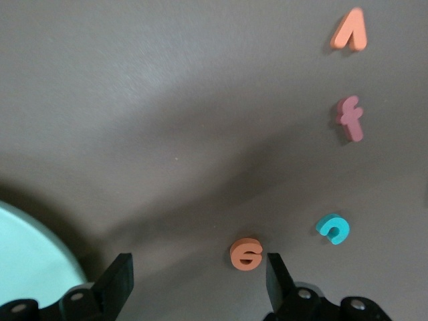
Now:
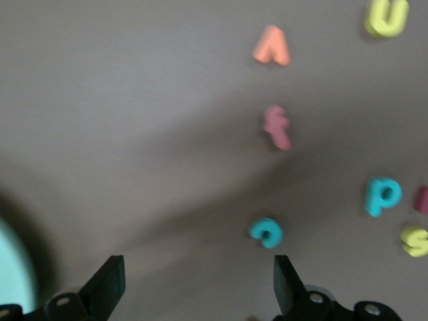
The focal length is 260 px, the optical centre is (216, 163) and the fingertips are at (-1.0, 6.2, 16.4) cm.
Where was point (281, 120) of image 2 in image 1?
[357, 110]
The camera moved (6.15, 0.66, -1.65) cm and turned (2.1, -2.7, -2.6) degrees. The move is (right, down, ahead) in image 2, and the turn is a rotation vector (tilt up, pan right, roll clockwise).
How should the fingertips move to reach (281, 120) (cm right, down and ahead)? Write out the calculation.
Match in image 1: (357, 110)
Lens distortion: small
Without the rotation = (357, 110) rotated by (-2.1, 2.7, 2.6) degrees = (374, 125)
Parallax in x = 374 − 281 = 93 px
Pixels from centre = 374 − 216 = 158 px
Depth = (focal length × move right − pixels from centre × move ahead) / parallax = (260 × 6.15 − 158 × (-1.65)) / 93 = (1599 − (-260.7)) / 93 = 1859.7 / 93 = 20.0 cm
Right of the camera = (x − centre x) × depth / focal length = (281 − 216) × 20.0 / 260 = 5.0 cm
Down from the camera = (y − centre y) × depth / focal length = (120 − 163) × 20.0 / 260 = -3.3 cm
Offset = (right, down, depth) − fingertips = (5.0, -3.3, 20.0) − (-1.0, 6.2, 16.4) = (6.0, -9.5, 3.6) cm
Between the fingers? no
